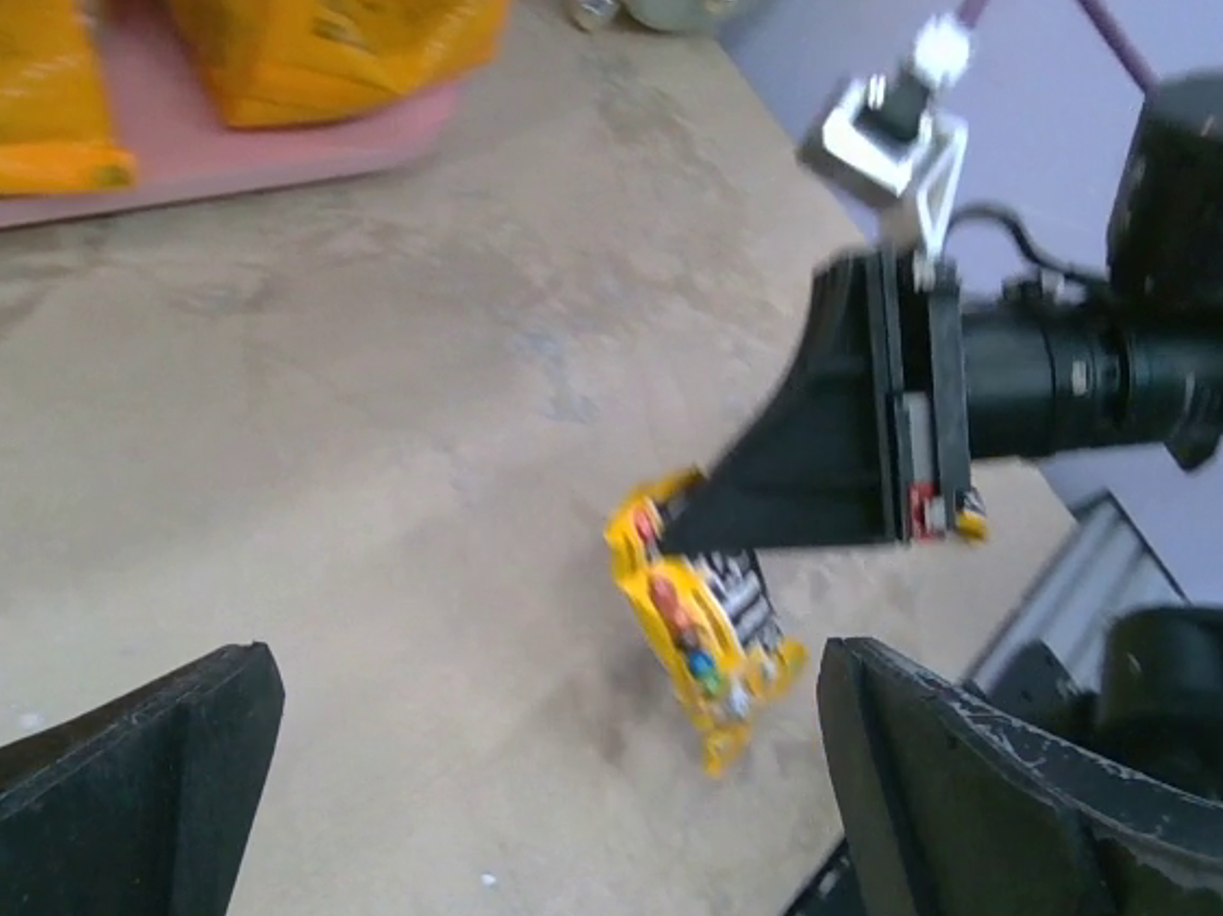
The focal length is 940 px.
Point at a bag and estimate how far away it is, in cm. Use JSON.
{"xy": [318, 46], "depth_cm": 36.8}
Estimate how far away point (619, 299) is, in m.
0.53
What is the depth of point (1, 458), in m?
0.32
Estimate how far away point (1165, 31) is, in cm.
57.9
